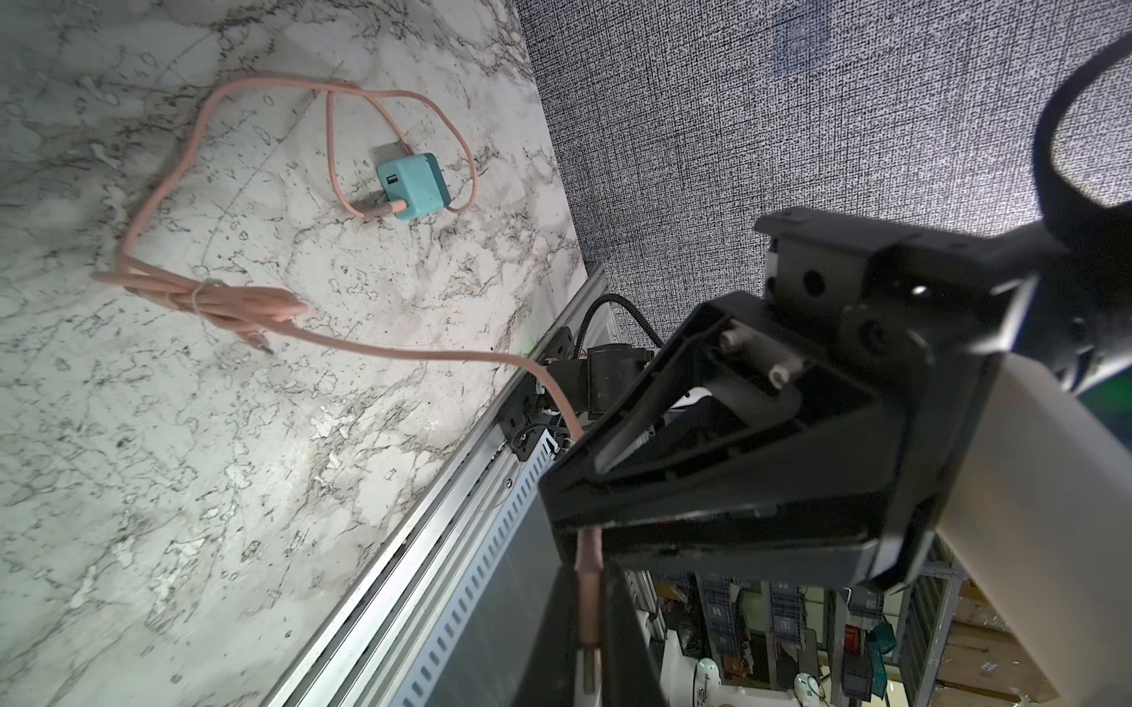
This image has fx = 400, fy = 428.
- Width of the teal plug adapter please.
- 47 mm.
- what is distance of the teal plug adapter to the camera
- 309 mm.
